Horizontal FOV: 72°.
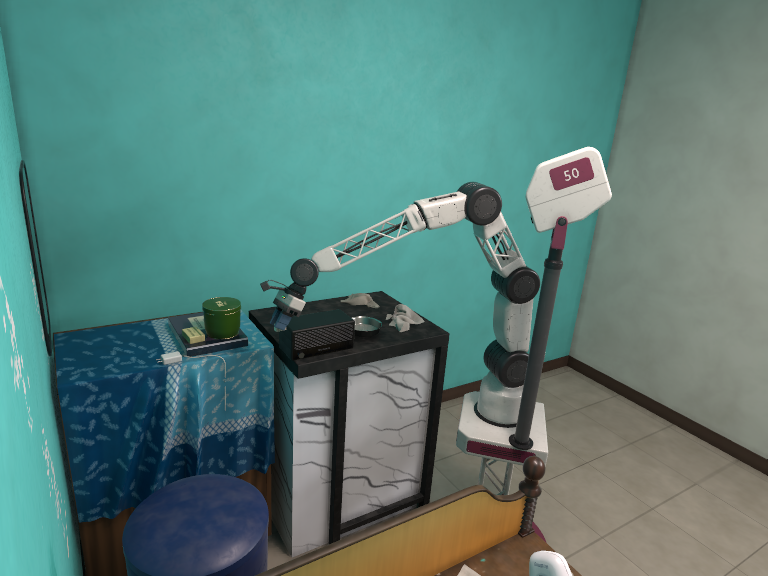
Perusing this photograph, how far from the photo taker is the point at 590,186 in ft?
5.192

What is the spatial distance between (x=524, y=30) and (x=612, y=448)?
2439 mm

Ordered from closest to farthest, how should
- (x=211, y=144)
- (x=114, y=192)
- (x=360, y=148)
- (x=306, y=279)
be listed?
(x=306, y=279) → (x=114, y=192) → (x=211, y=144) → (x=360, y=148)

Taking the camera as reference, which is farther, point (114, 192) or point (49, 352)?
point (114, 192)

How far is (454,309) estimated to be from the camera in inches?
128.71

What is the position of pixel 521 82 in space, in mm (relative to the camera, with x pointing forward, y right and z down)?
(2970, 775, -1159)

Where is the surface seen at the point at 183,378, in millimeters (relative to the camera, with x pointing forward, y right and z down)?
(1814, -691, 312)

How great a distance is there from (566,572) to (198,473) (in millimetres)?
1287

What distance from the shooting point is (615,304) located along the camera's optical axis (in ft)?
12.071

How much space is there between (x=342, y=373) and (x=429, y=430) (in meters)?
0.627

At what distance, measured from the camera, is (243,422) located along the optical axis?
6.554 ft

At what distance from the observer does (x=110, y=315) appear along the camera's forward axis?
2.214m

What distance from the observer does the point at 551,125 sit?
3.199m

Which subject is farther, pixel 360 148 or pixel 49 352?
pixel 360 148

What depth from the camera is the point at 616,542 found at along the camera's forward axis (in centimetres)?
243.6

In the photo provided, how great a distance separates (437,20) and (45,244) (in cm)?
200.6

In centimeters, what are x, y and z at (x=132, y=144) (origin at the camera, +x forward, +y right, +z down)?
(205.3, -98.0, -55.9)

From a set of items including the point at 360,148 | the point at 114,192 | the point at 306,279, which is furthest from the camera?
the point at 360,148

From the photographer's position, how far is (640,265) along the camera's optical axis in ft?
11.430

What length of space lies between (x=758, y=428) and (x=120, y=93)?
3618mm

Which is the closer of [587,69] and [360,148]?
[360,148]

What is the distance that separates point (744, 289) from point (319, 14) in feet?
8.817

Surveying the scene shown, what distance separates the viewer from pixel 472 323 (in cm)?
339.6
